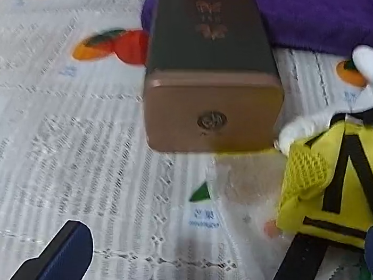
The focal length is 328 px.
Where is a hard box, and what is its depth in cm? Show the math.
Location: (212, 70)
Edges: (145, 67), (277, 71)
Size in pixels = sqrt((277 - 145)^2 + (71 - 67)^2) = 132 px
Actual size ≈ 7.6 cm
Depth = focal length * actual size / size in pixels = 328 * 7.6 / 132 = 18.9 cm
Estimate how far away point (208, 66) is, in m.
0.181
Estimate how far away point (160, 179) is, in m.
0.201
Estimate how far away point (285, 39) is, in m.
0.291
